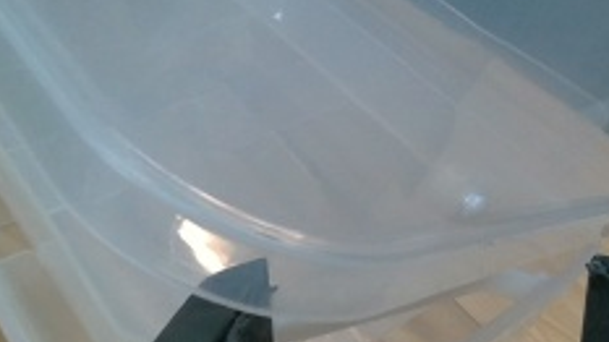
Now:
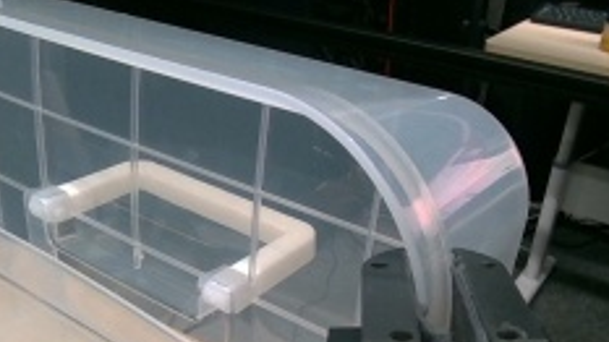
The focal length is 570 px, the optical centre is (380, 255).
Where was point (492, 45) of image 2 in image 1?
out of view
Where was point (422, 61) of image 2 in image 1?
out of view
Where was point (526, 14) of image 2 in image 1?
out of view
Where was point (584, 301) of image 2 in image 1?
out of view
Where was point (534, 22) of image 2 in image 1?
out of view
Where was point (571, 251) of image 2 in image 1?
out of view
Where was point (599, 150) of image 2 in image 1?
out of view
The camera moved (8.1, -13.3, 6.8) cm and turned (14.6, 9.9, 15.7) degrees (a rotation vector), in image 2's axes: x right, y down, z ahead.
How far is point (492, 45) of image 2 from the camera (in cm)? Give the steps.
Match in image 1: out of view, so can't triangulate
Depth by eye: about 98.0 cm
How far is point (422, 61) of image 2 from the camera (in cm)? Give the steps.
Match in image 1: out of view, so can't triangulate
Depth by eye: about 98.5 cm
